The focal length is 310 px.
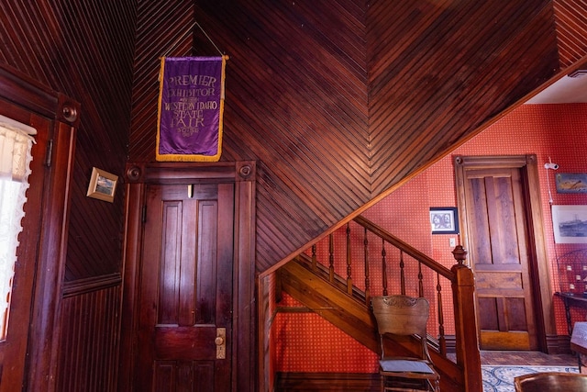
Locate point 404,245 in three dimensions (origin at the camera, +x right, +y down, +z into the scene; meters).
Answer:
(1.17, 0.52, 3.31)

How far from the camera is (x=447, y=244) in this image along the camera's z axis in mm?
4832

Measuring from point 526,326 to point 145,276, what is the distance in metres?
5.44

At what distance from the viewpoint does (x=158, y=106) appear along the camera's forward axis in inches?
101

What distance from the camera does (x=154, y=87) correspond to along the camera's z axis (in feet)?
8.55

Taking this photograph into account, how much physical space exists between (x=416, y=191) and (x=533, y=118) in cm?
240

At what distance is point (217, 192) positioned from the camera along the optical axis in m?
2.46

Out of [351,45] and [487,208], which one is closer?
[351,45]

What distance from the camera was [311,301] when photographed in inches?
138

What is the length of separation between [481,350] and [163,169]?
5196 mm

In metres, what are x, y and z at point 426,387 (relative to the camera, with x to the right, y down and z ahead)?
(1.31, 1.89, 3.08)

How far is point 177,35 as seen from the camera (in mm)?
2662

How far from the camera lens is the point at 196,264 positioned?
2.41 m

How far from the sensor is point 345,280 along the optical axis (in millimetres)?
3803

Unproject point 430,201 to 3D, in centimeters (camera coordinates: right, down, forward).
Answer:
(216, 9, 493)

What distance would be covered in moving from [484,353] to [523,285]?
1220 mm

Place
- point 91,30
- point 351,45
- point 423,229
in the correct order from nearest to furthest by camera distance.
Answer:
point 91,30 → point 351,45 → point 423,229

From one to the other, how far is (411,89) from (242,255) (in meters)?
1.81

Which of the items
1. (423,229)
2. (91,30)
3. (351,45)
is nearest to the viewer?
(91,30)

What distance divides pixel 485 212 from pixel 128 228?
16.7 ft

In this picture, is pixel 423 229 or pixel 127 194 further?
pixel 423 229

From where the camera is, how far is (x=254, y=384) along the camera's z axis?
7.38 ft
